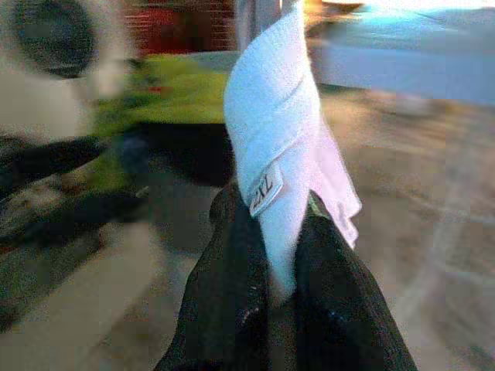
max dimension of the small sewn-in tag located at 271,185 (cm): 1.2
